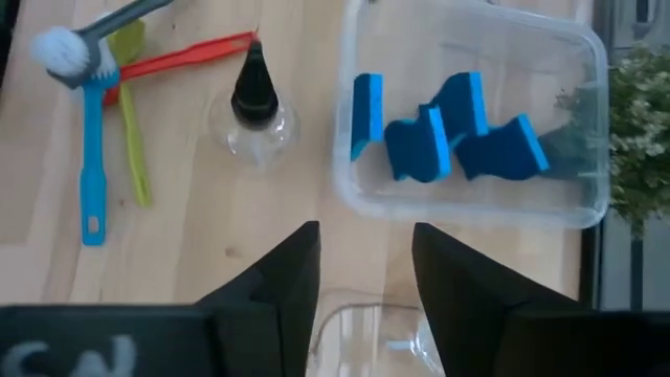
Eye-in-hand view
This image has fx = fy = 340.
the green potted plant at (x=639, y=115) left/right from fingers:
Right: 25.6 centimeters
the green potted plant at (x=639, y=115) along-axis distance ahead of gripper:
20.3 centimeters
